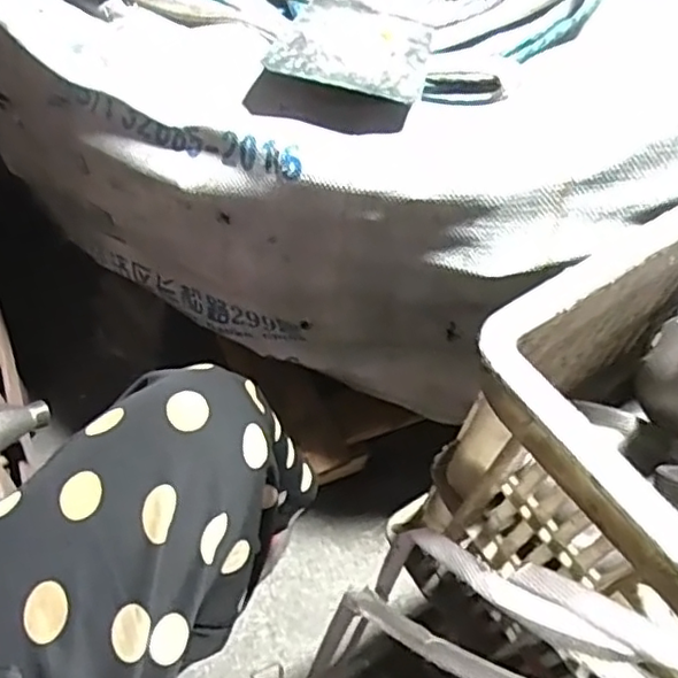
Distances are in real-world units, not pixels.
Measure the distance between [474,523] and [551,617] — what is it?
13.8 cm

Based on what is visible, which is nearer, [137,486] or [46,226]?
[137,486]

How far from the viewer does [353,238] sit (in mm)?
528

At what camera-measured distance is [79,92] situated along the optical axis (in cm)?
55.1

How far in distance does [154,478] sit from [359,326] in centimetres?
28.8

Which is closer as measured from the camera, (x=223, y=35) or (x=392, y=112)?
(x=392, y=112)

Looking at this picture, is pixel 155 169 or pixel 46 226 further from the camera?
pixel 46 226

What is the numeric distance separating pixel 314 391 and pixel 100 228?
11.55 inches

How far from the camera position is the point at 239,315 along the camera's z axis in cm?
66.8

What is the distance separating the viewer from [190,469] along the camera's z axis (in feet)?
1.283

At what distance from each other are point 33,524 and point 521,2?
1.922ft

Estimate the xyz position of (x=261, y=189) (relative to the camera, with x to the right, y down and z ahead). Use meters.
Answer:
(-0.059, -0.113, 0.508)

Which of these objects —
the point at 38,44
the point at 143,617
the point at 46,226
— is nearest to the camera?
the point at 143,617

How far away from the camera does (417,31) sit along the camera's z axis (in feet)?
2.037

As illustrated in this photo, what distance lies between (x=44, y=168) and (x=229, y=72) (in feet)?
0.668

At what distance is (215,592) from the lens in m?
0.459

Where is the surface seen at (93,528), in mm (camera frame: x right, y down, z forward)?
(-134, 102, 372)

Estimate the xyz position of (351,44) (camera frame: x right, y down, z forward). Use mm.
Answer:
(10, -244, 556)

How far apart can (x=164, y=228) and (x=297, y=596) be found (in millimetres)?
449

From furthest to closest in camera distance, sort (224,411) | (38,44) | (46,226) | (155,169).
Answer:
(46,226), (38,44), (155,169), (224,411)

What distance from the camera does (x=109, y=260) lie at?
0.702m

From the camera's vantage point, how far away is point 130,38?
58.9 centimetres

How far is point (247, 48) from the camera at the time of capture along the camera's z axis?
576mm
